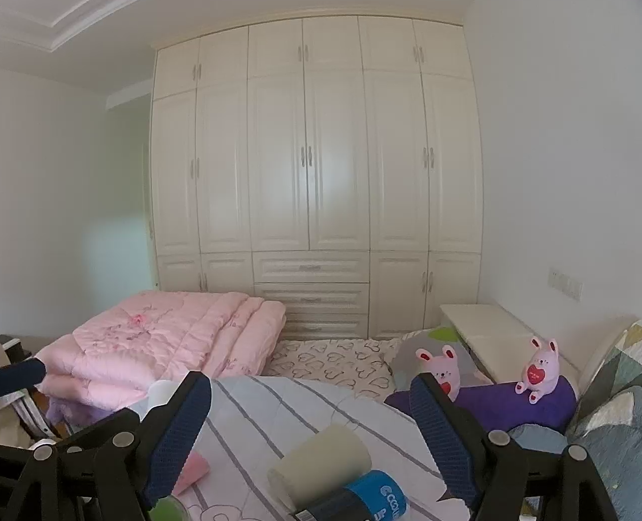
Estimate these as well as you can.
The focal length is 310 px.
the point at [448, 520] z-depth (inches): 8.9
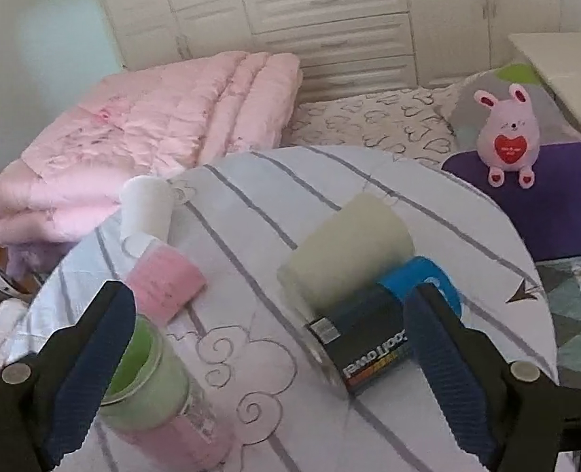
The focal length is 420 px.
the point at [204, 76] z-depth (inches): 55.3
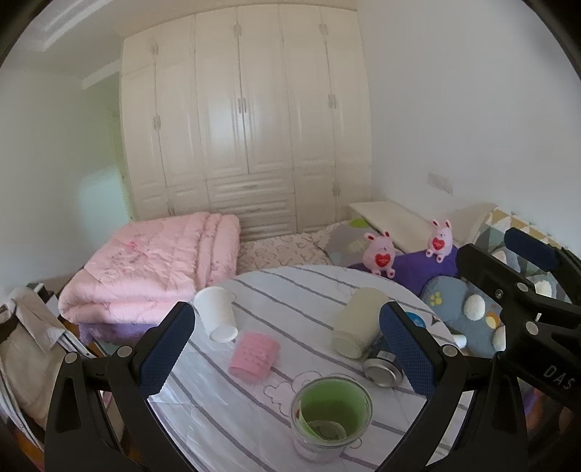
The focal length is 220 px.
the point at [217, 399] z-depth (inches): 9.7
